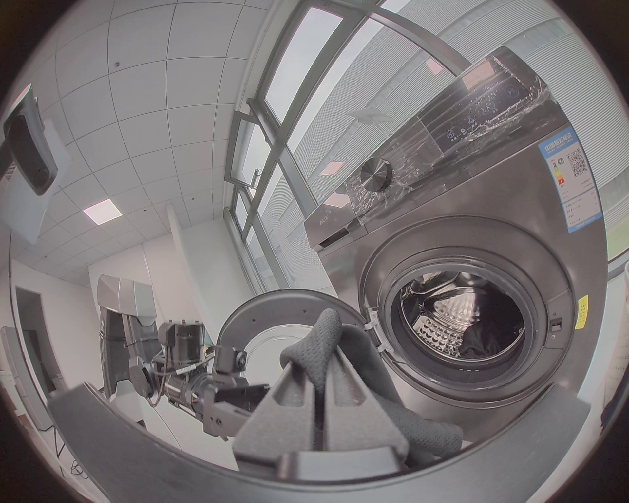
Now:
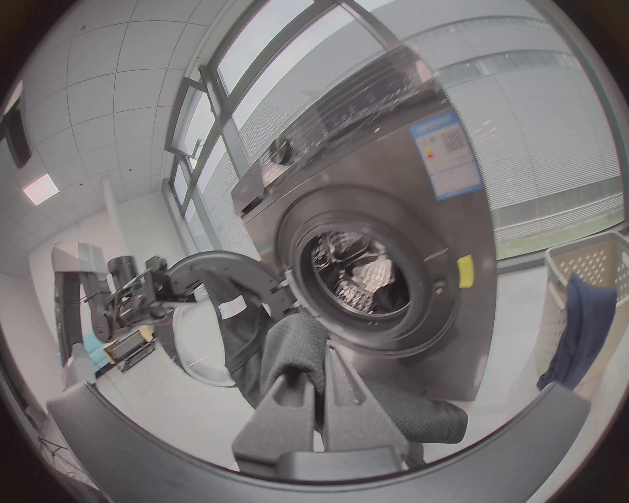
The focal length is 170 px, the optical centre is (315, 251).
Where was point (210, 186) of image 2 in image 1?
[268, 211]
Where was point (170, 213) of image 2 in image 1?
[232, 237]
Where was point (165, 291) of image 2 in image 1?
moved
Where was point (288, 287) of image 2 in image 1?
[373, 330]
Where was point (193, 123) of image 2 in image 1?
[249, 155]
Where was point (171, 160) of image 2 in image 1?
[231, 189]
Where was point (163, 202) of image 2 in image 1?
[225, 228]
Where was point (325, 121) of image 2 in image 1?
[436, 136]
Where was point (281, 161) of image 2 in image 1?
[380, 188]
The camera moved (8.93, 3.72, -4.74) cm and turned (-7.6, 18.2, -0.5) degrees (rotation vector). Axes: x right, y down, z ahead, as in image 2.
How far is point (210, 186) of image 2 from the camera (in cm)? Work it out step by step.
Same point in image 1: (268, 211)
Lens distortion: too large to triangulate
Depth ≈ 208.4 cm
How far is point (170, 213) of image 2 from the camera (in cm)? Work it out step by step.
Same point in image 1: (232, 237)
Lens distortion: too large to triangulate
Depth ≈ 308.1 cm
